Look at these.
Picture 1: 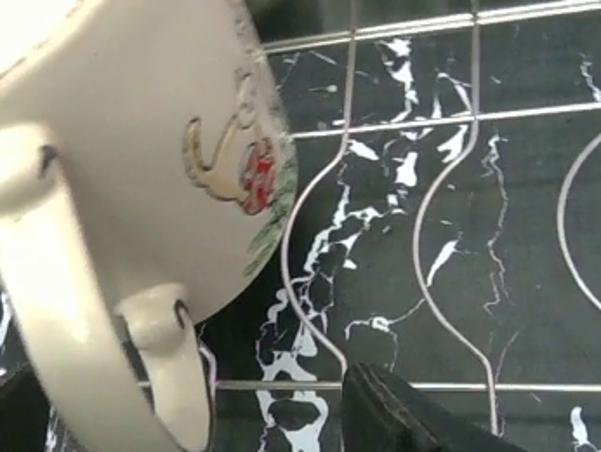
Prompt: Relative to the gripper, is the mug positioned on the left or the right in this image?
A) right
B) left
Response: B

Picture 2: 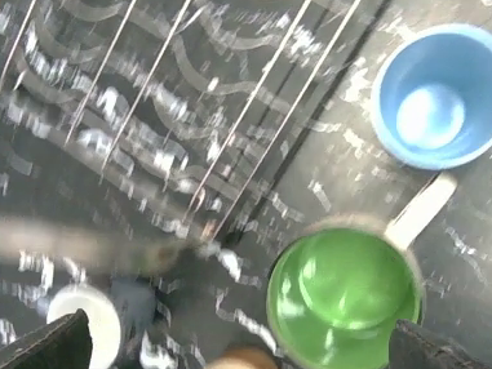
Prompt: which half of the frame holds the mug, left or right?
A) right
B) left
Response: A

